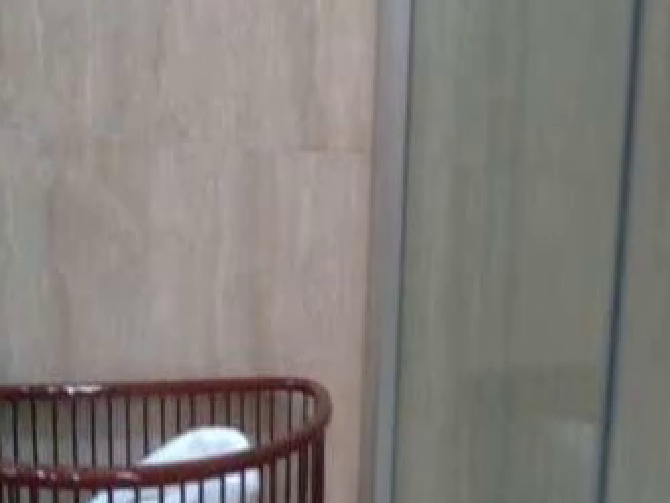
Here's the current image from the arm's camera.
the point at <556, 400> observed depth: 52.8cm
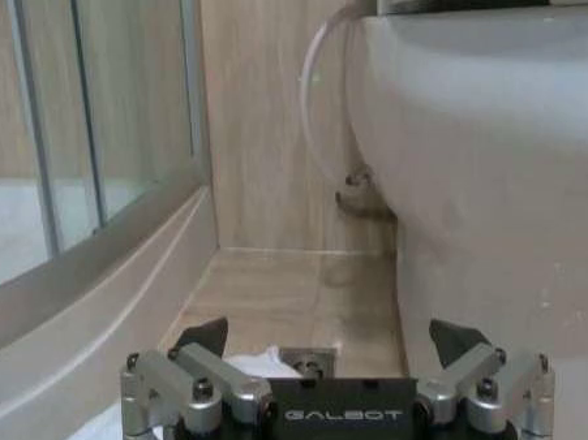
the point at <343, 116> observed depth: 96.5cm
